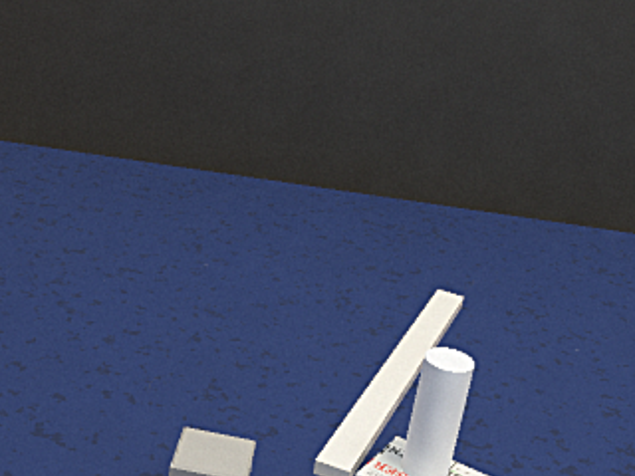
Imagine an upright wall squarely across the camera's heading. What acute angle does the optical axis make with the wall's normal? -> Approximately 22°
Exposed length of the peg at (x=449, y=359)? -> Approximately 2.5 in
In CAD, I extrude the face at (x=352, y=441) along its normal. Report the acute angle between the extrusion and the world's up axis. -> Approximately 1°
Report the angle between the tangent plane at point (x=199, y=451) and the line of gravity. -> Approximately 90°
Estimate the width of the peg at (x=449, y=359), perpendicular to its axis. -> Approximately 0.9 in
